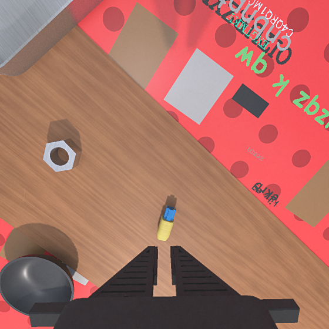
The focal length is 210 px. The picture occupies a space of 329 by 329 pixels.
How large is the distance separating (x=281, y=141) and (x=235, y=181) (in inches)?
2.64

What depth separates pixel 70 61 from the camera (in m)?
0.214

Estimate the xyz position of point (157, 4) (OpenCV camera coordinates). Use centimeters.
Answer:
(-0.7, -15.5, 20.1)

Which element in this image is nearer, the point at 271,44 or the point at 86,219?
the point at 271,44

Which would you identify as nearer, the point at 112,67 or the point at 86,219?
the point at 112,67

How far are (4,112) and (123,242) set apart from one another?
205 millimetres

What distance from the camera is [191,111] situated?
0.226 metres

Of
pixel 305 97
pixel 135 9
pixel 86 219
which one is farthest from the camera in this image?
pixel 86 219

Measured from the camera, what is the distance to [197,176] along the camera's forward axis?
244mm

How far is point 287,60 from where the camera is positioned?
0.697 feet

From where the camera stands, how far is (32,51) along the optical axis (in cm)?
19.5

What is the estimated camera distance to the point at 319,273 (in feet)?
0.914

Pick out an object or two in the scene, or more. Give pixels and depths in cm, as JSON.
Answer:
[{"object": "nut", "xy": [55, 158], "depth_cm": 23.2}, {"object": "bowl", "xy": [35, 282], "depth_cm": 28.1}, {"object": "plug", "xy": [166, 223], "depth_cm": 24.5}]

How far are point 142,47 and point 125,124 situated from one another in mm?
80

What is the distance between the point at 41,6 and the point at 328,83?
0.979ft

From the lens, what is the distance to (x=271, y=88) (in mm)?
220

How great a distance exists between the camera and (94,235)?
0.266m

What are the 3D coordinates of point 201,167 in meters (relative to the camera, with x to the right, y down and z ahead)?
(0.043, 0.003, 0.242)
